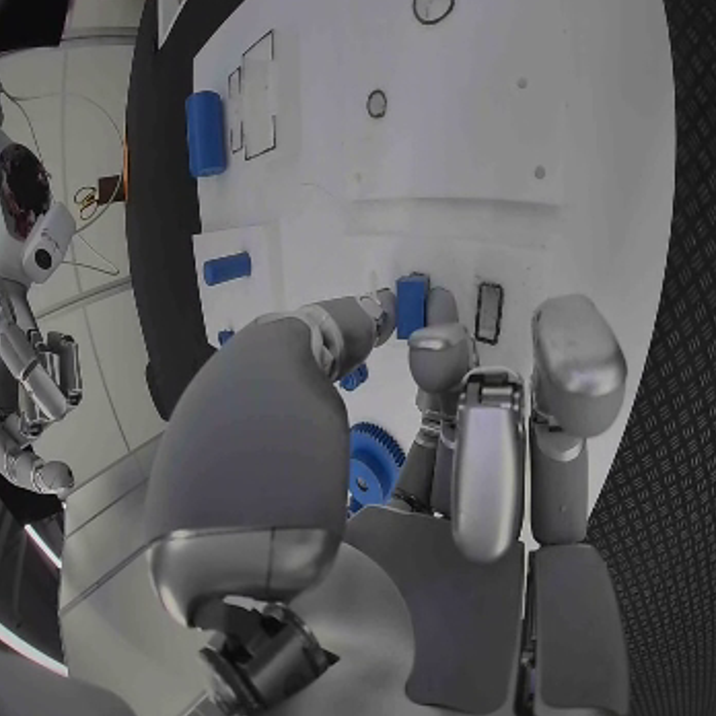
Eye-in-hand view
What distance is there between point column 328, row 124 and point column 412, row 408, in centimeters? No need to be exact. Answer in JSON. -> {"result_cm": 14}
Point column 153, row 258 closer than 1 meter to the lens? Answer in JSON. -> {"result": true}
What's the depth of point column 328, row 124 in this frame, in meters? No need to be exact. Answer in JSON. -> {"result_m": 0.14}
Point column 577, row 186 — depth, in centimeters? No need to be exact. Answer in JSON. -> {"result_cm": 8}
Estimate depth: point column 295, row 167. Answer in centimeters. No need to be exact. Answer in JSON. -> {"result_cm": 16}
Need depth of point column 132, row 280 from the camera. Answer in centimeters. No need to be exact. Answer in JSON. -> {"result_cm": 73}
